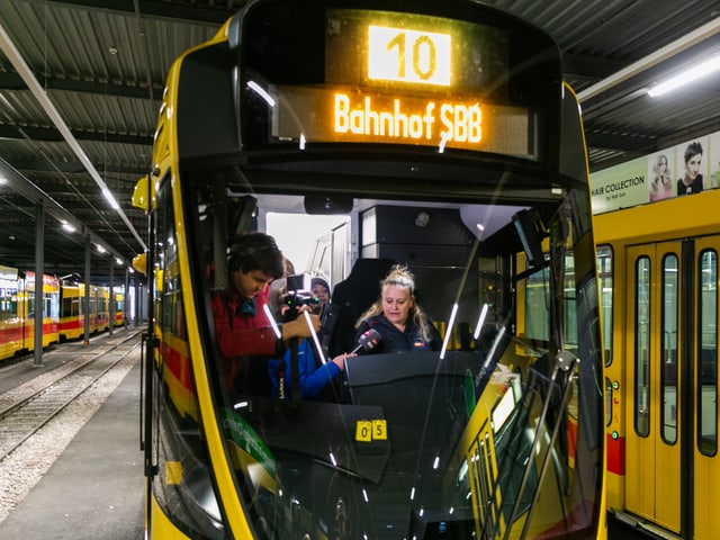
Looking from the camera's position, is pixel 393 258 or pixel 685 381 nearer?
pixel 393 258

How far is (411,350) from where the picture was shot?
303 centimetres

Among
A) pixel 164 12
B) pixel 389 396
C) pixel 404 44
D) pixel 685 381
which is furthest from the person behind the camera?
pixel 164 12

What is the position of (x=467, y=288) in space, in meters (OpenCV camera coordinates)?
(0.56, 0.10, 3.09)

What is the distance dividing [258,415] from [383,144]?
1.23 metres

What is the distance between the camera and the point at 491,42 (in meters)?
2.38

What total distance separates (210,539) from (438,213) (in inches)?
73.4

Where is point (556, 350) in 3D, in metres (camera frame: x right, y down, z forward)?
(0.85, 0.35, 2.57)

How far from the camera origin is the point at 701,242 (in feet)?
12.6

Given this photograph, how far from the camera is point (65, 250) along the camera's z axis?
34.1 metres

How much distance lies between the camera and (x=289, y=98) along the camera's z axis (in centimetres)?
223

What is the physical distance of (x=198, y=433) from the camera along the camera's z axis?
2.09m

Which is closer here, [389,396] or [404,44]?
[404,44]

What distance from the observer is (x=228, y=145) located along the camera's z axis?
2.18m

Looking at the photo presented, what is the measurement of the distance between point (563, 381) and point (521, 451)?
36cm

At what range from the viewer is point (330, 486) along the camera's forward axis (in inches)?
94.3

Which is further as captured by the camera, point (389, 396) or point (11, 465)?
point (11, 465)

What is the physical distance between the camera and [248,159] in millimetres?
2184

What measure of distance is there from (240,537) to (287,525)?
0.24 meters

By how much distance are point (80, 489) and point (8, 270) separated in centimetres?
1423

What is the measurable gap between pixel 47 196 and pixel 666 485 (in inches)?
672

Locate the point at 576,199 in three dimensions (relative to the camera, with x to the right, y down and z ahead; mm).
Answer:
(905, -294, 2465)

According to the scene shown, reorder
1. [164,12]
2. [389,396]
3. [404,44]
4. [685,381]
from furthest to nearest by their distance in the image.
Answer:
[164,12]
[685,381]
[389,396]
[404,44]
